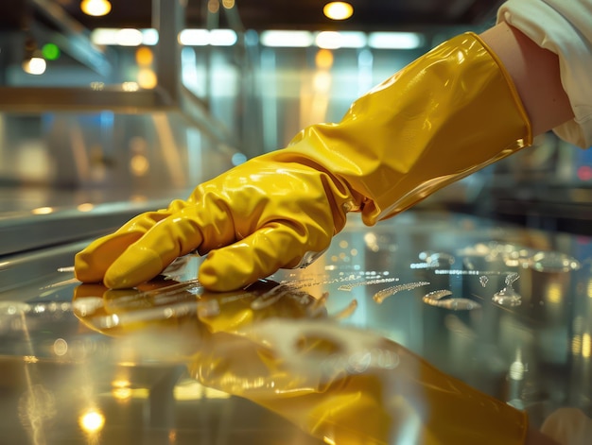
How long is the yellow rubber glove at (x=328, y=177)? Answer in centimeters. Reply in plain English. Roughly 29.0 centimetres.
Could you estimate how far the yellow rubber glove at (x=328, y=177) is from the camera? Answer in centimeters. Reply in plain English. I'd estimate 53.5 centimetres.
